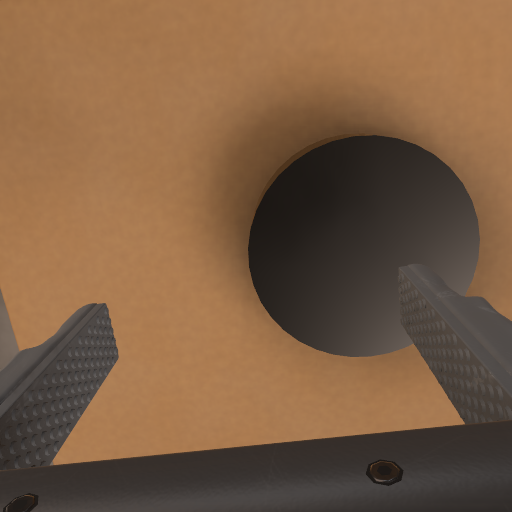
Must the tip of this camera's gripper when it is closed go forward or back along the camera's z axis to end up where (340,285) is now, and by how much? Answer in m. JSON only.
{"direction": "forward", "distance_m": 0.037}

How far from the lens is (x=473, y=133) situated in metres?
0.228

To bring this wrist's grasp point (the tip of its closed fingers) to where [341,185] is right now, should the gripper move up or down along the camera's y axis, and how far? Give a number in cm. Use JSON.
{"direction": "up", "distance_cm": 5.3}

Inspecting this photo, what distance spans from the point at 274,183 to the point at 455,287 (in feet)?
0.315

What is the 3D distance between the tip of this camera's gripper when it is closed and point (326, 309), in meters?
0.053

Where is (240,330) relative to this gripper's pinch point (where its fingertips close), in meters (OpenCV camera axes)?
(-0.007, 0.018, 0.076)

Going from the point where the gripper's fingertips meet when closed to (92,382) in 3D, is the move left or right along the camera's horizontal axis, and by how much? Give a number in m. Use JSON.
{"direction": "left", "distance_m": 0.055}

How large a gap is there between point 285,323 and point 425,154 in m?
0.098

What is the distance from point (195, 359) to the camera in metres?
0.266

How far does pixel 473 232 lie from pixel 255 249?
9.7 centimetres

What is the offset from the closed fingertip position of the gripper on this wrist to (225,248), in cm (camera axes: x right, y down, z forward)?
(-1.5, -2.6, 6.3)

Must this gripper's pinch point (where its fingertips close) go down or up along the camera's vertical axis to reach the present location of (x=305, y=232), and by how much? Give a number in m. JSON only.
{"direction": "up", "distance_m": 0.033}

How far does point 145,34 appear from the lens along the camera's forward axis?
22.1 cm

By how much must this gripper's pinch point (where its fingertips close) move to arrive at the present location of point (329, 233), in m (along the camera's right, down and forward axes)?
(0.034, -0.032, 0.031)

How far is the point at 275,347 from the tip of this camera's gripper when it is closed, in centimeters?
8.3

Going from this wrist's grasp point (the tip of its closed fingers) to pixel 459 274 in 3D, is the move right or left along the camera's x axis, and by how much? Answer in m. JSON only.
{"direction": "right", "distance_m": 0.094}

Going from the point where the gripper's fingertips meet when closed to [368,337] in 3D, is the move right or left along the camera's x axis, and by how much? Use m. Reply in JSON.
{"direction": "right", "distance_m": 0.055}

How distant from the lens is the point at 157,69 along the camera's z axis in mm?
225

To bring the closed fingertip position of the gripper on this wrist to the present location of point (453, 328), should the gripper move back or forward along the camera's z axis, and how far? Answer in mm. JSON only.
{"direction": "back", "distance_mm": 60}

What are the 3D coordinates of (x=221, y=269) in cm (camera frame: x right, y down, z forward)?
(-1.8, 0.7, 25.1)
